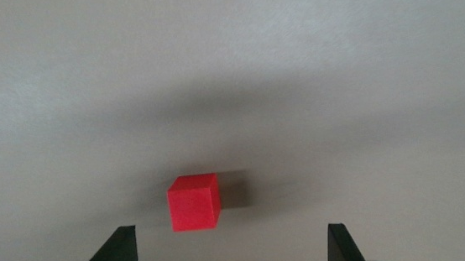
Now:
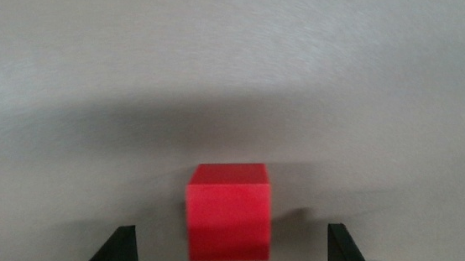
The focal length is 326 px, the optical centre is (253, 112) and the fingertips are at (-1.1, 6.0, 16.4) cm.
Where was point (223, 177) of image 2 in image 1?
[189, 186]
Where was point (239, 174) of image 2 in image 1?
[199, 183]
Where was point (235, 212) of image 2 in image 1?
[195, 205]
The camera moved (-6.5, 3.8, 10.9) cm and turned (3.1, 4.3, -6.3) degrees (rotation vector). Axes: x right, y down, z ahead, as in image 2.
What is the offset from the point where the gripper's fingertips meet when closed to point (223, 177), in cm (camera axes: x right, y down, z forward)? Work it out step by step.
Same point in image 1: (189, 186)
Lens distortion: small
Corrected for the turn = (189, 186) rotated by (-3.1, -4.3, 6.3) degrees = (153, 197)
Disparity in x = 153 - 223 = -70 px
Pixels from centre = 153 - 253 = -100 px
Depth = (focal length * move right - pixels from centre * move ahead) / disparity = (326 * (-6.5) - (-100) * 10.9) / (-70) = (-2119 - (-1090)) / (-70) = -1029 / (-70) = 14.7 cm
Right of the camera = (x - centre x) * depth / focal length = (223 - 253) * 14.7 / 326 = -1.4 cm
Down from the camera = (y - centre y) * depth / focal length = (177 - 112) * 14.7 / 326 = 2.9 cm
From the fingertips = (right, down, depth) - fingertips = (-1.4, 2.9, 14.7) - (-1.1, 6.0, 16.4) = (-0.3, -3.1, -1.7) cm
Is that point where the fingertips would close? no
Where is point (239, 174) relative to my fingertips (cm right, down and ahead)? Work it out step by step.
Same point in image 1: (199, 183)
Lens distortion: small
Corrected for the turn = (199, 183) rotated by (-3.1, -4.3, 6.3) degrees = (164, 195)
Disparity in x = 164 - 239 = -75 px
Pixels from centre = 164 - 253 = -89 px
Depth = (focal length * move right - pixels from centre * move ahead) / disparity = (326 * (-6.5) - (-89) * 10.9) / (-75) = (-2119 - (-970.1)) / (-75) = -1148.9 / (-75) = 15.3 cm
Right of the camera = (x - centre x) * depth / focal length = (239 - 253) * 15.3 / 326 = -0.7 cm
Down from the camera = (y - centre y) * depth / focal length = (174 - 112) * 15.3 / 326 = 2.9 cm
From the fingertips = (right, down, depth) - fingertips = (-0.7, 2.9, 15.3) - (-1.1, 6.0, 16.4) = (0.4, -3.1, -1.1) cm
Is that point where the fingertips would close? no
